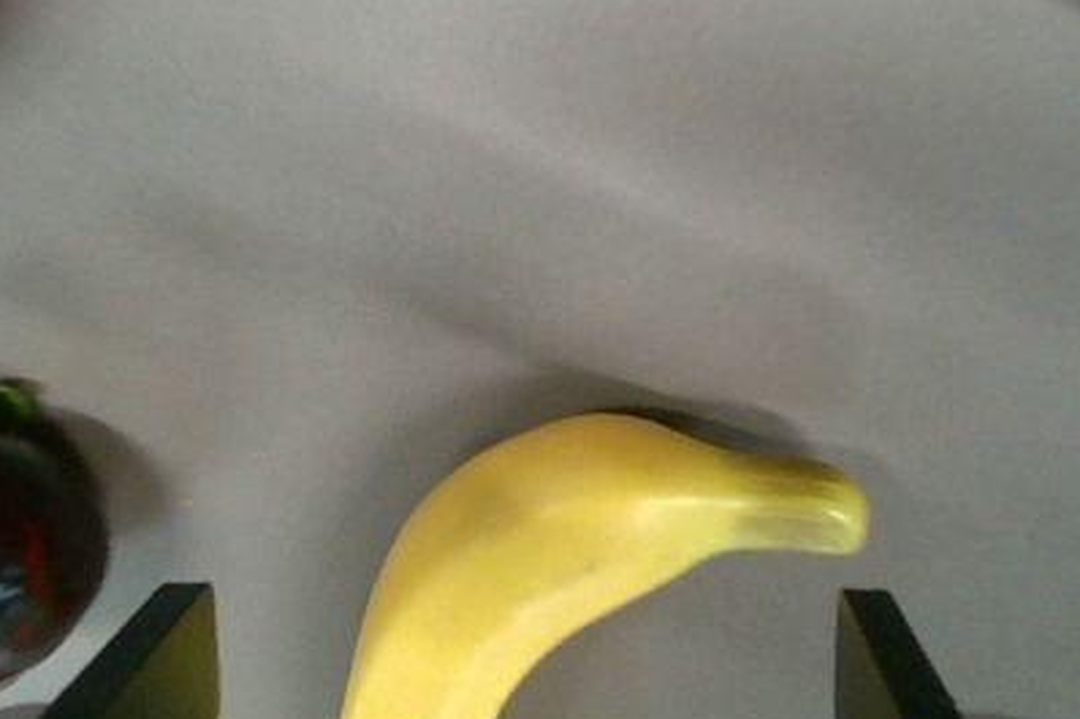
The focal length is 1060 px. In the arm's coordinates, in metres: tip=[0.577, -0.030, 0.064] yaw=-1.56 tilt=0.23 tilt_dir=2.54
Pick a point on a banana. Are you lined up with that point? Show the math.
Banana: pixel (579, 514)
Spot straight below the gripper: (561, 527)
Error right in the image: about 0.004 m
Error up in the image: about 0.002 m
Image right, in the arm's axes = (cos(yaw), sin(yaw)) = (cos(-1.56), sin(-1.56)) = (0.011, -1.000)
Image up, in the arm's axes = (-sin(yaw), cos(yaw)) = (1.000, 0.011)
Move = error right * image right + error up * image up = 0.004 * (0.011, -1.000) + 0.002 * (1.000, 0.011) = (0.002, -0.004) m
New position = tip + move = (0.577, -0.030) + (0.002, -0.004) = (0.579, -0.034) m
Length of the move = sqrt(0.002^2 + (-0.004)^2) = 0.004 m
Lined up (within 0.02 m)? 0.004 < 0.02, so yes
